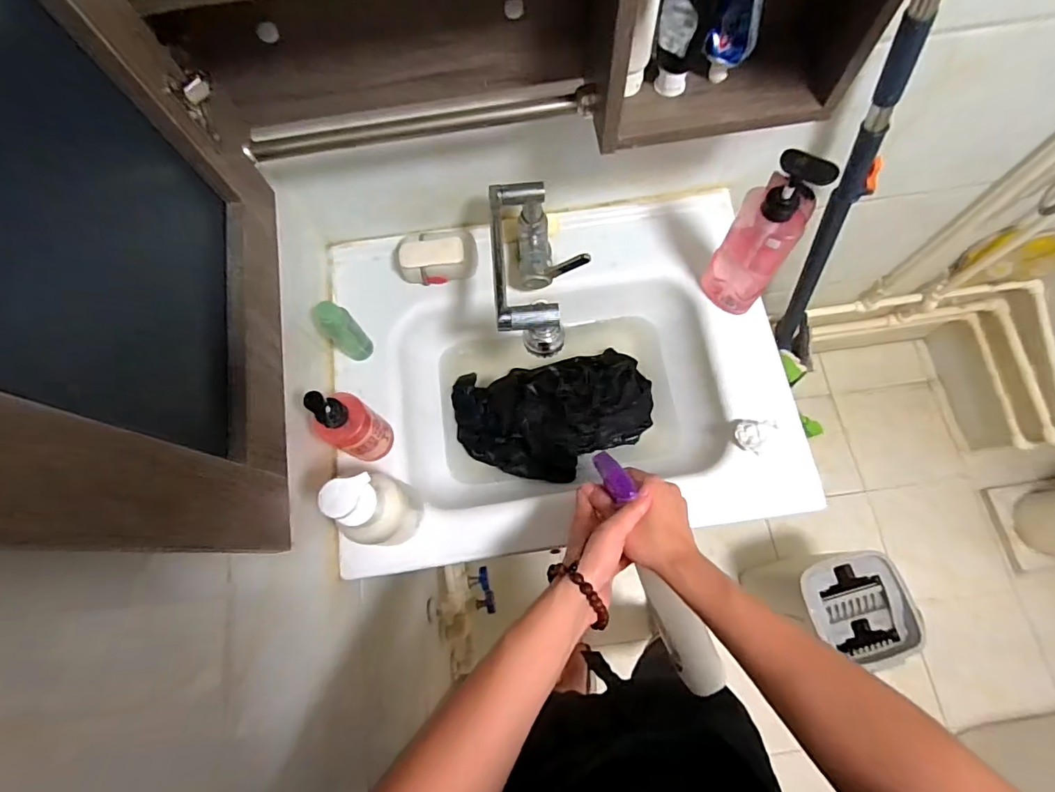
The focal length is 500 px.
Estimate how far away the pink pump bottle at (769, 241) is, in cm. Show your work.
Edge pixels: (811, 154), (718, 307)
Actual size ≈ 21.4 cm
Size in pixels = √((811 − 718)² + (307 − 154)²) = 179 px
Distance = focal length × actual size / size in pixels = 500 × 21.4 / 179 = 59.8 cm
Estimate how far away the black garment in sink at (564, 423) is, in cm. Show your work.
Edge pixels: (457, 438), (653, 404)
Actual size ≈ 29.4 cm
Size in pixels = √((653 − 457)² + (438 − 404)²) = 199 px
Distance = focal length × actual size / size in pixels = 500 × 29.4 / 199 = 73.9 cm
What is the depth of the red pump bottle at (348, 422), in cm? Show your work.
Edge pixels: (306, 392), (386, 455)
Actual size ≈ 11.9 cm
Size in pixels = √((386 − 306)² + (455 − 392)²) = 102 px
Distance = focal length × actual size / size in pixels = 500 × 11.9 / 102 = 58.3 cm
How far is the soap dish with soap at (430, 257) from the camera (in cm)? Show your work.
Edge pixels: (394, 261), (476, 252)
Actual size ≈ 11.9 cm
Size in pixels = √((476 − 394)² + (261 − 252)²) = 82 px
Distance = focal length × actual size / size in pixels = 500 × 11.9 / 82 = 72.6 cm
